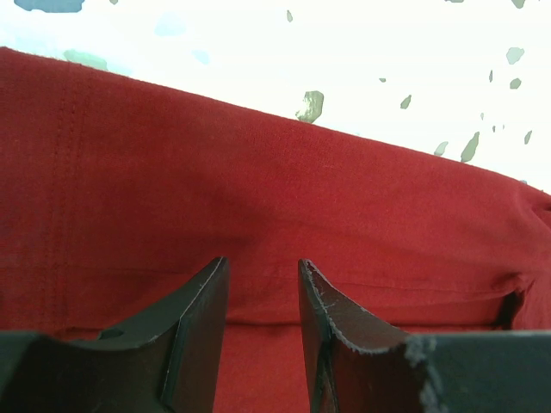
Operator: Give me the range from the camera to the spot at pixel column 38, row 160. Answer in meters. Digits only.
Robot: 0.118
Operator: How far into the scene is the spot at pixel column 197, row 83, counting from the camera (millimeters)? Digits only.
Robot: 140
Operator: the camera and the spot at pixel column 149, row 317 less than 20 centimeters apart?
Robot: Yep
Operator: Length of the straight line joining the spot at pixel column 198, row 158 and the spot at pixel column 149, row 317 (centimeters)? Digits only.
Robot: 7.5
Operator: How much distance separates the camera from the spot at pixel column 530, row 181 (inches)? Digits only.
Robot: 11.5
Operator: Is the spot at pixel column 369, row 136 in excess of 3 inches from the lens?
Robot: Yep
